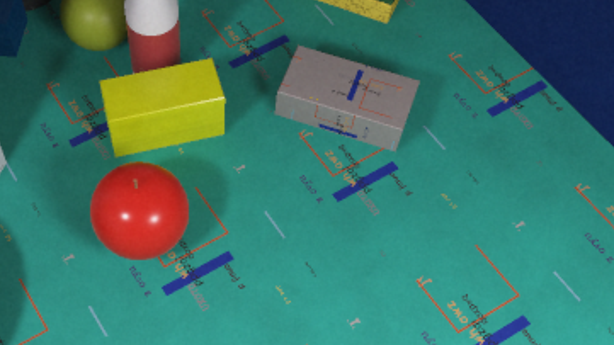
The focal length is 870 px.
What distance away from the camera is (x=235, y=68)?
31.38 inches

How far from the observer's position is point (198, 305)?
0.671m

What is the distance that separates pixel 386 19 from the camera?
0.834m

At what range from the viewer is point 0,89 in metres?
0.762

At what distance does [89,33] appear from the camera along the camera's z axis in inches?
29.59
